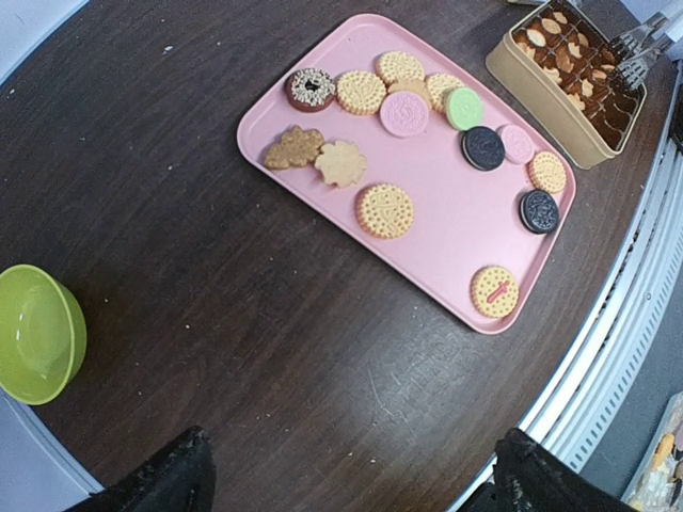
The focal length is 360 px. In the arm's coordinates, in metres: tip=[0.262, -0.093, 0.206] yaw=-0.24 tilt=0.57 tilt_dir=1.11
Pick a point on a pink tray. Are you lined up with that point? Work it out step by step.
Pink tray: at (467, 228)
Where the gripper would land: (320, 361)
Gap right in the image ≈ 0.134 m
Gap up in the image ≈ 0.118 m
Image right, in the arm's axes = (cos(yaw), sin(yaw)) = (cos(-0.24), sin(-0.24)) = (0.971, -0.238)
Image up, in the arm's axes = (-sin(yaw), cos(yaw)) = (0.238, 0.971)
Move = gap right * image right + gap up * image up = 0.134 * (0.971, -0.238) + 0.118 * (0.238, 0.971) = (0.158, 0.083) m
Goal = tip + move = (0.262, -0.093) + (0.158, 0.083) = (0.420, -0.010) m
Distance to move = sqrt(0.158^2 + 0.083^2) = 0.178 m
Lined up (within 0.02 m)? 0.178 >= 0.02, so no
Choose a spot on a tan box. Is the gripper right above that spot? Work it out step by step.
Tan box: at (518, 72)
Where the gripper would land: (320, 361)
Gap right in the image ≈ 0.199 m
Gap up in the image ≈ 0.292 m
Image right, in the arm's axes = (cos(yaw), sin(yaw)) = (cos(-0.24), sin(-0.24)) = (0.971, -0.238)
Image up, in the arm's axes = (-sin(yaw), cos(yaw)) = (0.238, 0.971)
Move = gap right * image right + gap up * image up = 0.199 * (0.971, -0.238) + 0.292 * (0.238, 0.971) = (0.263, 0.236) m
Goal = tip + move = (0.262, -0.093) + (0.263, 0.236) = (0.525, 0.143) m
Distance to move = sqrt(0.263^2 + 0.236^2) = 0.353 m
Lined up (within 0.02 m)? 0.353 >= 0.02, so no
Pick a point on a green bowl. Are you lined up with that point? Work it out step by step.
Green bowl: at (41, 315)
Where the gripper would land: (320, 361)
Gap right in the image ≈ -0.265 m
Gap up in the image ≈ 0.026 m
Image right, in the arm's axes = (cos(yaw), sin(yaw)) = (cos(-0.24), sin(-0.24)) = (0.971, -0.238)
Image up, in the arm's axes = (-sin(yaw), cos(yaw)) = (0.238, 0.971)
Move = gap right * image right + gap up * image up = -0.265 * (0.971, -0.238) + 0.026 * (0.238, 0.971) = (-0.251, 0.088) m
Goal = tip + move = (0.262, -0.093) + (-0.251, 0.088) = (0.011, -0.005) m
Distance to move = sqrt((-0.251)^2 + 0.088^2) = 0.266 m
Lined up (within 0.02 m)? 0.266 >= 0.02, so no
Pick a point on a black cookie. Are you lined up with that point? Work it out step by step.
Black cookie: at (482, 146)
Where the gripper would land: (320, 361)
Gap right in the image ≈ 0.151 m
Gap up in the image ≈ 0.200 m
Image right, in the arm's axes = (cos(yaw), sin(yaw)) = (cos(-0.24), sin(-0.24)) = (0.971, -0.238)
Image up, in the arm's axes = (-sin(yaw), cos(yaw)) = (0.238, 0.971)
Move = gap right * image right + gap up * image up = 0.151 * (0.971, -0.238) + 0.200 * (0.238, 0.971) = (0.194, 0.158) m
Goal = tip + move = (0.262, -0.093) + (0.194, 0.158) = (0.456, 0.065) m
Distance to move = sqrt(0.194^2 + 0.158^2) = 0.250 m
Lined up (within 0.02 m)? 0.250 >= 0.02, so no
